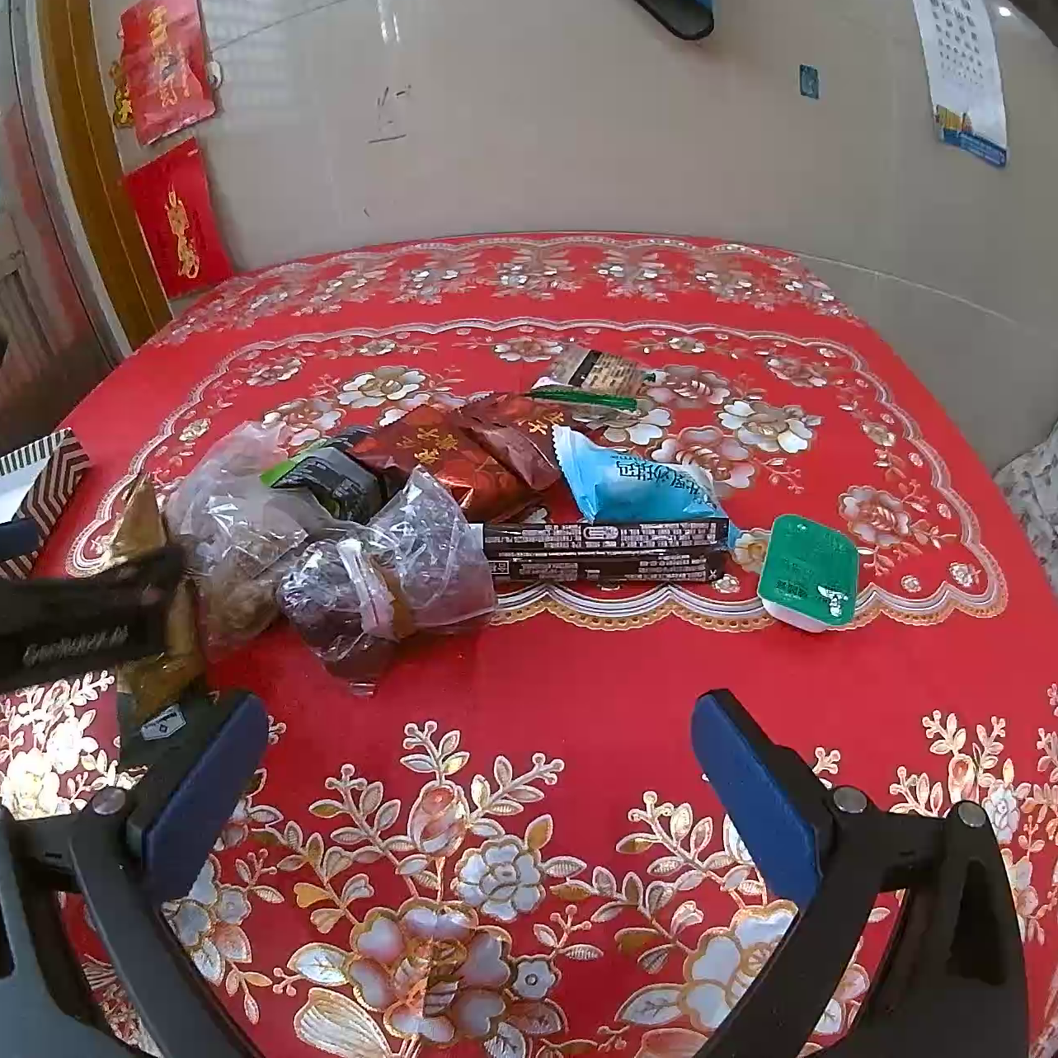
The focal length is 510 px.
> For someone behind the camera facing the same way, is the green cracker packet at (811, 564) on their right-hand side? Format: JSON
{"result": "yes"}
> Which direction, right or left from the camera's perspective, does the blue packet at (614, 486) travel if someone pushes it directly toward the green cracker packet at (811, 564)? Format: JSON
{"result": "right"}
